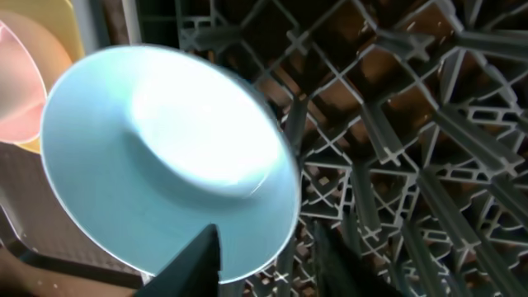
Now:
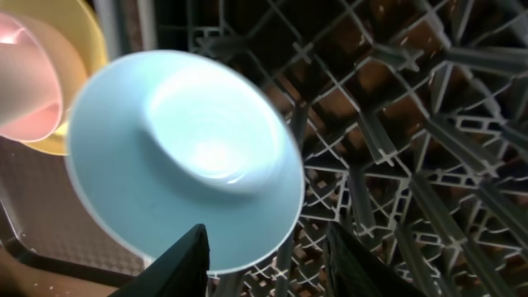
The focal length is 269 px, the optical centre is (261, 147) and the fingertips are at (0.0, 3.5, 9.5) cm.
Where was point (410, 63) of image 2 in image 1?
[419, 52]
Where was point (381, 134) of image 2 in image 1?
[386, 127]
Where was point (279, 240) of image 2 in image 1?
[278, 247]
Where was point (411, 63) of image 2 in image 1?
[420, 51]
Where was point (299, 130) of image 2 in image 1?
[298, 126]
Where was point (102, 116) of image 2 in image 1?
[77, 119]
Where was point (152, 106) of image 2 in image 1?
[136, 106]
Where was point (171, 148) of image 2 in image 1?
[160, 150]
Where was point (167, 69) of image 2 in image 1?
[146, 66]
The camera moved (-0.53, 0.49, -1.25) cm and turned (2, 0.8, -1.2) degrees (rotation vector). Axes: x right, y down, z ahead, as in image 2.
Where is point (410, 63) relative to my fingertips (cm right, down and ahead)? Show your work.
In image 1: (419, 52)
Lens distortion: small
Without the rotation = (419, 52) rotated by (-2, -0.8, 1.2) degrees = (414, 66)
Parallax in x = 414 − 410 = 4 px, too small to triangulate
Depth by eye ≈ 13.1 cm
Right of the camera = (x − centre x) × depth / focal length = (410 − 261) × 13.1 / 269 = 7.3 cm
Down from the camera = (y − centre y) × depth / focal length = (63 − 147) × 13.1 / 269 = -4.1 cm
From the fingertips = (right, down, depth) − fingertips = (7.3, -4.1, 13.1) − (0.0, 3.5, 9.5) = (7.3, -7.6, 3.6) cm
Between the fingers? no
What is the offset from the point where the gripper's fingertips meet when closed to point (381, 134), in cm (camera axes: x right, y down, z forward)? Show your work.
In image 1: (386, 127)
Lens distortion: small
Without the rotation = (386, 127) rotated by (-2, -0.8, 1.2) degrees = (382, 139)
Parallax in y = 139 − 134 = 5 px, too small to triangulate
Depth by eye ≈ 17.0 cm
Right of the camera = (x − centre x) × depth / focal length = (381 − 261) × 17.0 / 269 = 7.6 cm
Down from the camera = (y − centre y) × depth / focal length = (134 − 147) × 17.0 / 269 = -0.8 cm
From the fingertips = (right, down, depth) − fingertips = (7.6, -0.8, 17.0) − (0.0, 3.5, 9.5) = (7.6, -4.3, 7.5) cm
Between the fingers? no
